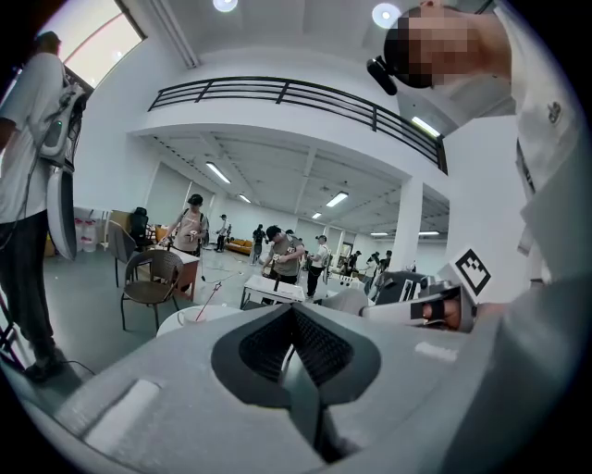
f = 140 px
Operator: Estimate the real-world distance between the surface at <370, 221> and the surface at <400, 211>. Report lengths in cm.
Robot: 332 centimetres
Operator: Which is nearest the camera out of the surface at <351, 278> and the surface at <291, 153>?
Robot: the surface at <291, 153>
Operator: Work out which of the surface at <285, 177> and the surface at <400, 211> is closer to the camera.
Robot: the surface at <400, 211>
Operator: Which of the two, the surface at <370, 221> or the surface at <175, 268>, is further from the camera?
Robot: the surface at <370, 221>
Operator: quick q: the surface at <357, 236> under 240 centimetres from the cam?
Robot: no
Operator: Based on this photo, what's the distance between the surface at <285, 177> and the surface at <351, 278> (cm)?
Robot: 355 centimetres
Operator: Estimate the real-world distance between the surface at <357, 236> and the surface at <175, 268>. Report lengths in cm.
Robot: 541 centimetres
